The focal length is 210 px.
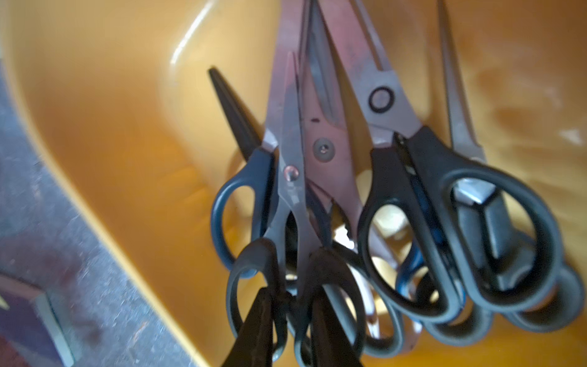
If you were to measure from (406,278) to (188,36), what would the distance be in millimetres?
169

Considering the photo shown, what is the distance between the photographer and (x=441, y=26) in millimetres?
86

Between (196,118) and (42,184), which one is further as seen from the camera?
(42,184)

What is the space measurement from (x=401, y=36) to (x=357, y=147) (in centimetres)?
4.9

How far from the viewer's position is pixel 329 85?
98 millimetres

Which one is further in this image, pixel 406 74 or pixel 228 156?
pixel 228 156

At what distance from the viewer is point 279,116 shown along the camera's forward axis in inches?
3.82

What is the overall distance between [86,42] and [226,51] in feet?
0.198

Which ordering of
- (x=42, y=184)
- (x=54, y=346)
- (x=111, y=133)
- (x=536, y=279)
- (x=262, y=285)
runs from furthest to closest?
(x=54, y=346), (x=42, y=184), (x=262, y=285), (x=111, y=133), (x=536, y=279)

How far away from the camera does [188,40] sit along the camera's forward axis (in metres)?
0.117

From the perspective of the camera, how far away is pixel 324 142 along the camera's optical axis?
0.331ft

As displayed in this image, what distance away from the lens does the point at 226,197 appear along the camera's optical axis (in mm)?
110

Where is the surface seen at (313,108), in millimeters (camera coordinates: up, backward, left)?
(33, -99, -9)

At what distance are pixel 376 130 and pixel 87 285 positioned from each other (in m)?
0.342

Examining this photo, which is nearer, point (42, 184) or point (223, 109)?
point (223, 109)

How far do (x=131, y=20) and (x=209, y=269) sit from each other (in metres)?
0.120

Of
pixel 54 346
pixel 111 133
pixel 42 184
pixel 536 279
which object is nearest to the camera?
pixel 536 279

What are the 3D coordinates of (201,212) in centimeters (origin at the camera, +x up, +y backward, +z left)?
(-1.6, -12.6, 5.6)

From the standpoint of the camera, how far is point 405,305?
9.6cm

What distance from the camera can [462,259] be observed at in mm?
83

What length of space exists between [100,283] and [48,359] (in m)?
0.287

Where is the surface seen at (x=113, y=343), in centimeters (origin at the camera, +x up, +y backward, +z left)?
(-19.2, -26.6, 23.3)

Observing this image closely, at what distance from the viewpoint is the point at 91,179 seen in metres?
0.091
